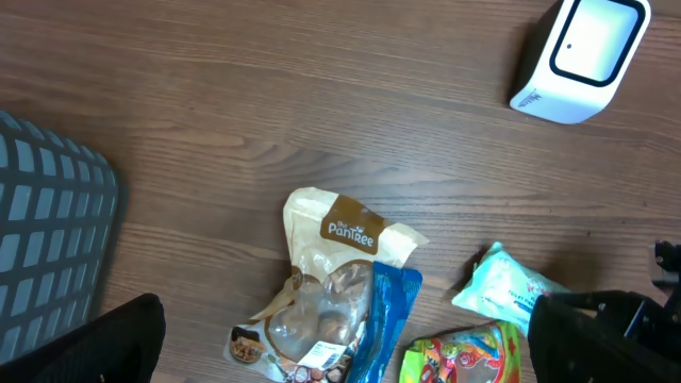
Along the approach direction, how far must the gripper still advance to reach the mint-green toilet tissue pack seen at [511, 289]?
221 mm from the fingertips.

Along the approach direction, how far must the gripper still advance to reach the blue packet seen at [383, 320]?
198 mm from the fingertips.

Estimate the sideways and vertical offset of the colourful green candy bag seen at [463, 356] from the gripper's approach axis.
It's 129 mm right and 243 mm down.

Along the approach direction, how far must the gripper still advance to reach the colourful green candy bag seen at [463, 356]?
179 mm from the fingertips.

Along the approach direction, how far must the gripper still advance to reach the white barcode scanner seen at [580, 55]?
313 mm from the fingertips.

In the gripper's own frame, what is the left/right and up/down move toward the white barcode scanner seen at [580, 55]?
Shift 249 mm right and 44 mm up.

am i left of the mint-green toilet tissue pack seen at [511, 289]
Yes

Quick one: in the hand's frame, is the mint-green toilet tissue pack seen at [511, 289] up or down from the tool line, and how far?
It's 189 mm down in the gripper's frame.

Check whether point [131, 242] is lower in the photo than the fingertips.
No.

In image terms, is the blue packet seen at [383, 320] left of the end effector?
No

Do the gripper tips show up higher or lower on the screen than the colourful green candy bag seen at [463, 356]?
In the picture, the gripper tips appear higher than the colourful green candy bag seen at [463, 356].

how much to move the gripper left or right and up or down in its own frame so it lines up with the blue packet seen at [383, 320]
Move 45 mm right and 210 mm down.

